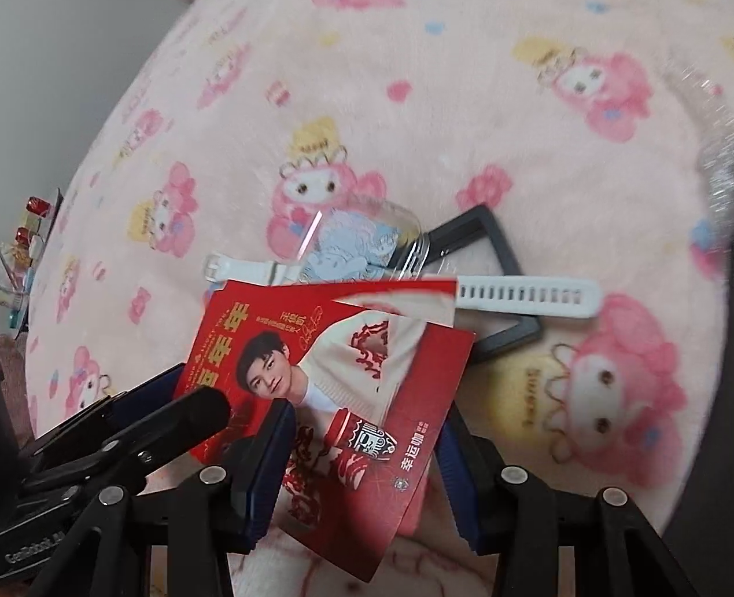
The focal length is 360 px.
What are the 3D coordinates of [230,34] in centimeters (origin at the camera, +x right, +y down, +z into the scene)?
(-16.2, -32.2, 32.1)

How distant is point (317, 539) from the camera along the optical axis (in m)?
0.094

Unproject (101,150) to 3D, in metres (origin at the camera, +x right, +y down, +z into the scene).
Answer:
(-0.431, -0.249, 0.426)

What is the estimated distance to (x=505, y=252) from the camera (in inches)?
5.95

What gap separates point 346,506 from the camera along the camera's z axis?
95 millimetres

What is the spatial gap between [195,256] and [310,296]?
0.154 meters

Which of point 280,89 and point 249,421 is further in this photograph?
point 280,89

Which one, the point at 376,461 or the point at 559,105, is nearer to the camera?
the point at 376,461

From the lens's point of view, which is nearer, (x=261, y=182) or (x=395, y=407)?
(x=395, y=407)

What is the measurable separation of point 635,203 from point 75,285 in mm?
498

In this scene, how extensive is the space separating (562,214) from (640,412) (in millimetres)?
98

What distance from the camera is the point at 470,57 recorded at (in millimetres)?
190

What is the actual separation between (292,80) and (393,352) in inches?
9.28

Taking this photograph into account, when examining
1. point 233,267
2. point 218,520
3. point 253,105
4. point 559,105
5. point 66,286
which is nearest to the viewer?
point 218,520

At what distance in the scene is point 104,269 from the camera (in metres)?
0.286

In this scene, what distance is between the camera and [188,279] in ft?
0.795

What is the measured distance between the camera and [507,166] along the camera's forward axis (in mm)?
166

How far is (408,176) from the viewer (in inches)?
7.36

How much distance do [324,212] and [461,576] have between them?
0.679ft

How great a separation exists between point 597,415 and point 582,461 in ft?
0.067

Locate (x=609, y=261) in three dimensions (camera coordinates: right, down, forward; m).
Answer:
(0.111, -0.018, 0.135)

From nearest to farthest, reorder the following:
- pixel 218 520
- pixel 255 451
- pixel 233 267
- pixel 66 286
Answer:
1. pixel 218 520
2. pixel 255 451
3. pixel 233 267
4. pixel 66 286

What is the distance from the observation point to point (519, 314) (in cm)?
14.5
